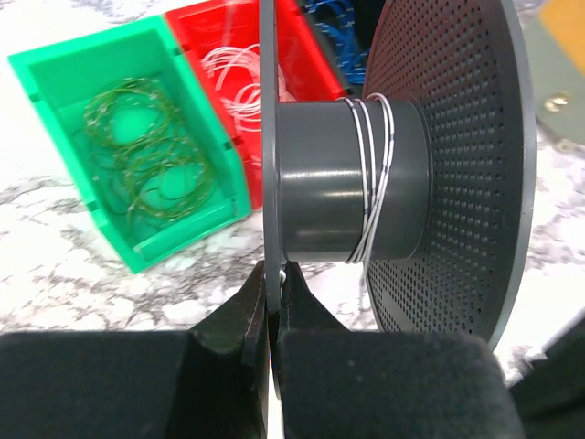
[request] Camera-to-point (177, 132) range?
[reply] Approximately 0.361 m.
[request] I want to know how far point (43, 288) is from the camera.
[reply] Approximately 0.313 m.
[request] Let me know the depth of point (233, 309).
[reply] Approximately 0.093 m.
